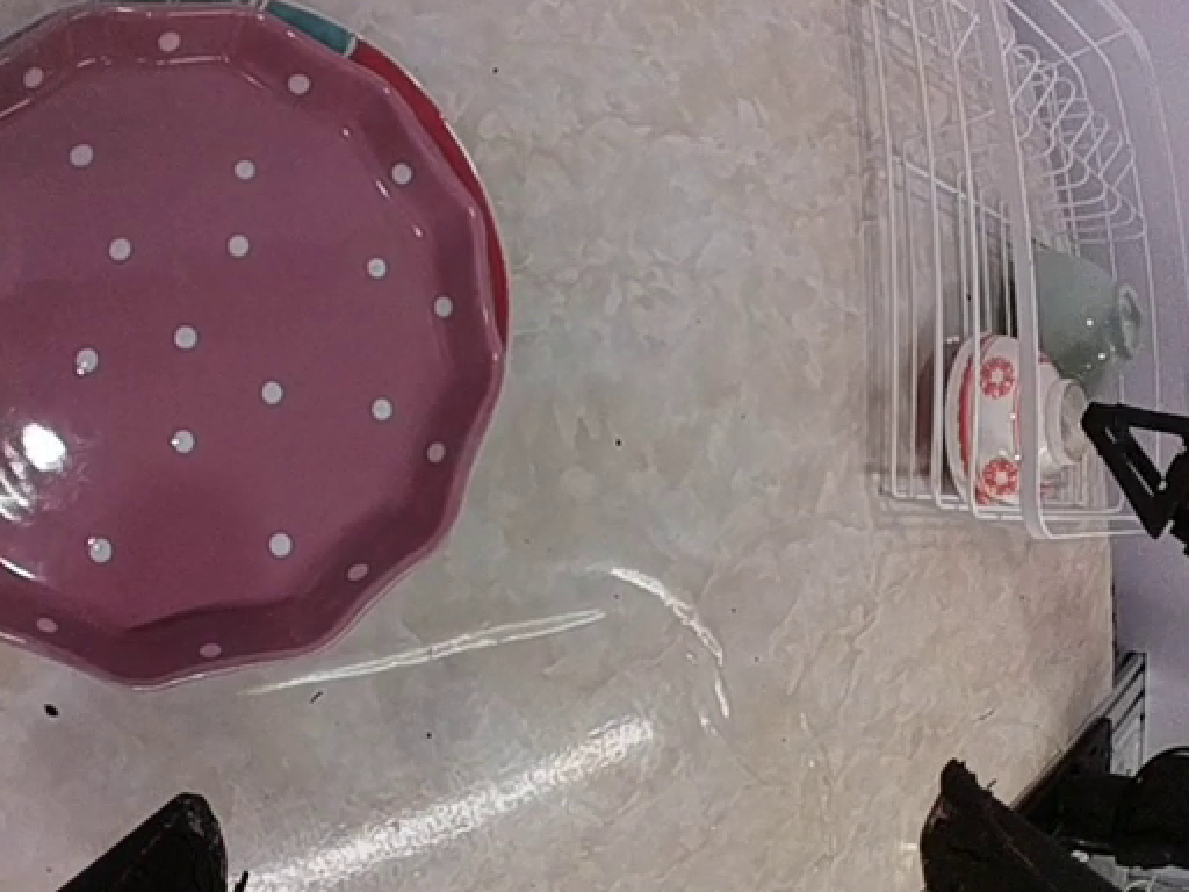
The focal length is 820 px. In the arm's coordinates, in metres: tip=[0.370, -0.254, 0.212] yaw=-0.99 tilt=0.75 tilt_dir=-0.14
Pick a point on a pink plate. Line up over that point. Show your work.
Pink plate: pixel (170, 358)
Going straight down, the gripper lands at: (305, 664)
Error right in the image: about -0.035 m
Error up in the image: about 0.084 m
Image right, in the arm's axes = (cos(yaw), sin(yaw)) = (cos(-0.99), sin(-0.99)) = (0.549, -0.836)
Image up, in the arm's axes = (-sin(yaw), cos(yaw)) = (0.836, 0.549)
Move = error right * image right + error up * image up = -0.035 * (0.549, -0.836) + 0.084 * (0.836, 0.549) = (0.051, 0.075) m
Target = tip + move = (0.370, -0.254) + (0.051, 0.075) = (0.421, -0.179) m
Distance to move = sqrt(0.051^2 + 0.075^2) = 0.091 m
Lined up to begin with (within 0.02 m)? 0.091 >= 0.02, so no
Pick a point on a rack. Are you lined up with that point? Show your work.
Rack: pixel (1015, 133)
Going straight down, the gripper lands at: (305, 664)
Error right in the image: about 0.314 m
Error up in the image: about 0.215 m
Image right, in the arm's axes = (cos(yaw), sin(yaw)) = (cos(-0.99), sin(-0.99)) = (0.549, -0.836)
Image up, in the arm's axes = (-sin(yaw), cos(yaw)) = (0.836, 0.549)
Move = error right * image right + error up * image up = 0.314 * (0.549, -0.836) + 0.215 * (0.836, 0.549) = (0.352, -0.144) m
Target = tip + move = (0.370, -0.254) + (0.352, -0.144) = (0.722, -0.398) m
Distance to move = sqrt(0.352^2 + (-0.144)^2) = 0.380 m
Lined up (within 0.02 m)? 0.380 >= 0.02, so no
